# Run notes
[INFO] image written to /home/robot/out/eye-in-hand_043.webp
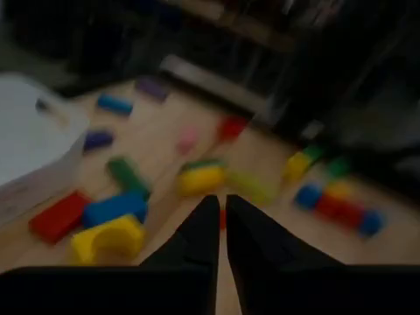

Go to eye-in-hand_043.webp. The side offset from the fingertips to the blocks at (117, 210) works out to 9.6 centimetres to the left.
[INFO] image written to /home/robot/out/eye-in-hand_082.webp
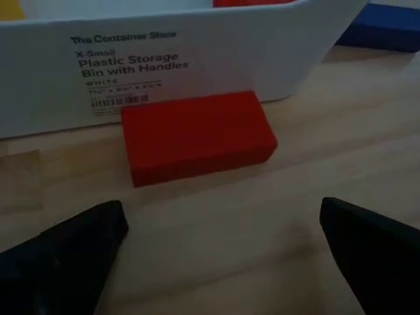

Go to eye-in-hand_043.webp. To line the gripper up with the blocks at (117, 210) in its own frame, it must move 9.8 centimetres down.
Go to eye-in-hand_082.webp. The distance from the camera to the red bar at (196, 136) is 11.1 centimetres.
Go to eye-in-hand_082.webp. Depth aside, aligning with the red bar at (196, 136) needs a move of 1.1 centimetres to the left and 2.6 centimetres up.
